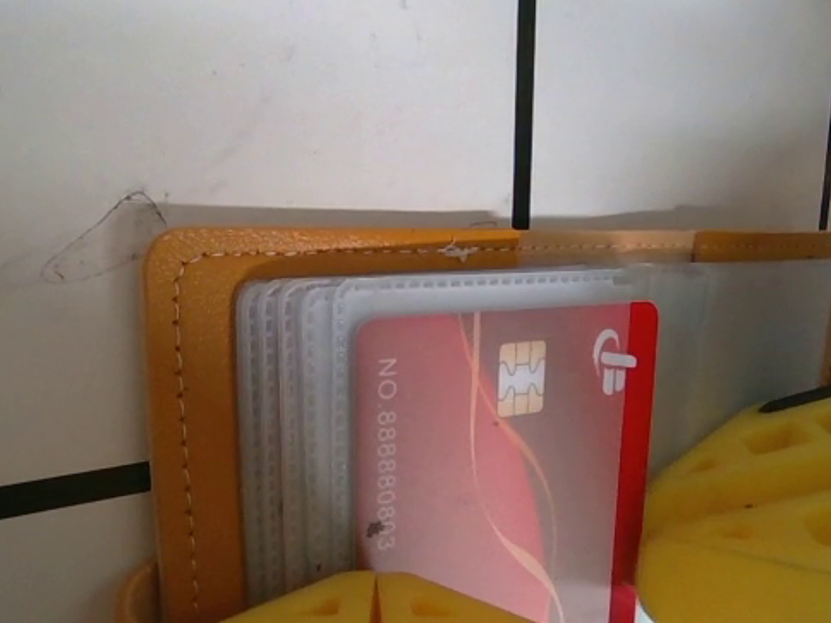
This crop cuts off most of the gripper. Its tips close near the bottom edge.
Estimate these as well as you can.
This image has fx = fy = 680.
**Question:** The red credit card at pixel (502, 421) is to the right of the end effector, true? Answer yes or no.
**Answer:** Yes

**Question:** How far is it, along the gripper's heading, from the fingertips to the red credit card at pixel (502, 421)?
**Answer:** Roughly 0.6 inches.

